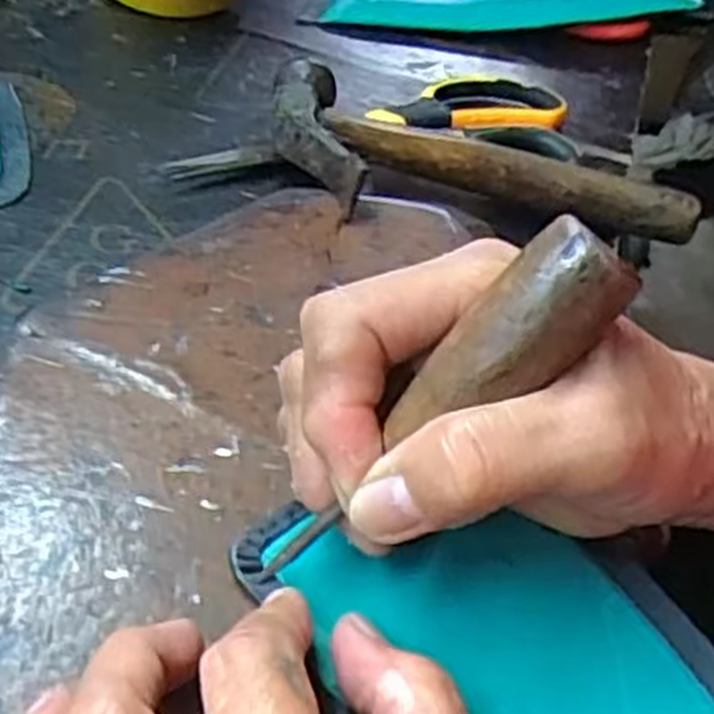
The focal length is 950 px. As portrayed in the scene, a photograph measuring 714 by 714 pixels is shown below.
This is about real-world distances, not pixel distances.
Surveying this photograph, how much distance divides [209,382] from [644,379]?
0.135m

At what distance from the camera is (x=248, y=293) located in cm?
32.8

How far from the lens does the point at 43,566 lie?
235 millimetres

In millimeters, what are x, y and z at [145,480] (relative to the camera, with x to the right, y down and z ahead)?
(-59, 34, 261)

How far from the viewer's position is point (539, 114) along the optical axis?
1.540 ft

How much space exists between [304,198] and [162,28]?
195 millimetres

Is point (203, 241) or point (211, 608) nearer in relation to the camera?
point (211, 608)

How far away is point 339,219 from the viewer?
0.363 metres

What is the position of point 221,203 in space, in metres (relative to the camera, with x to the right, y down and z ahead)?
(-0.057, -0.064, 0.397)

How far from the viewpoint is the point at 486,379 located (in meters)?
0.203

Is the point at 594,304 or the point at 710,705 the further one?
the point at 710,705

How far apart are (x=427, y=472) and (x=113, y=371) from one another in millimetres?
131

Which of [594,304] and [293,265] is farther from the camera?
[293,265]

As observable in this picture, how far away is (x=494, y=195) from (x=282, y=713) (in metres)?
0.285

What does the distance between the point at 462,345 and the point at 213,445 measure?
0.097m

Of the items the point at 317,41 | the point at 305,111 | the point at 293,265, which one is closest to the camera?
the point at 293,265

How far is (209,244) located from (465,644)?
177 mm

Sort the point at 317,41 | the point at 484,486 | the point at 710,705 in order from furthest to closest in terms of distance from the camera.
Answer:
the point at 317,41 → the point at 710,705 → the point at 484,486

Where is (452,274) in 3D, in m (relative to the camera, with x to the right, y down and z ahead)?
(0.022, -0.019, 0.220)

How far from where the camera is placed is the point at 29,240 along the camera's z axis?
0.362 meters

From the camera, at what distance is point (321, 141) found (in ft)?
1.236

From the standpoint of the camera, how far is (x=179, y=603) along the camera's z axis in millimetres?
234

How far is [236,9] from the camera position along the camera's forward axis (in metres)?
0.526
